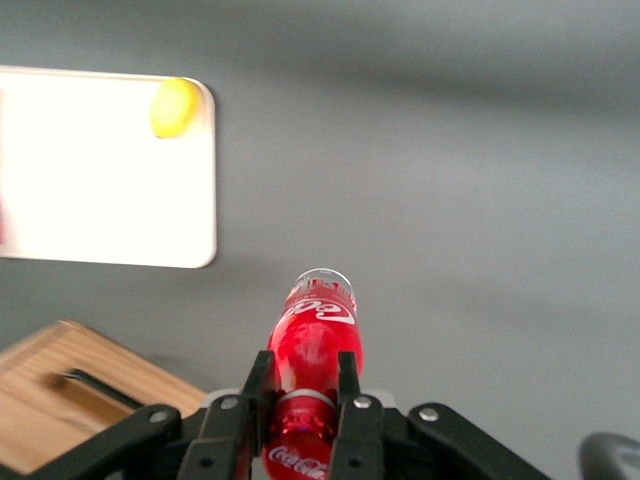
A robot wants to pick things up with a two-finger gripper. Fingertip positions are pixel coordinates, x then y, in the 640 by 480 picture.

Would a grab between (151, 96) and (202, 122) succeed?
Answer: Yes

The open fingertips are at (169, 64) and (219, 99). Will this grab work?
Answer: No

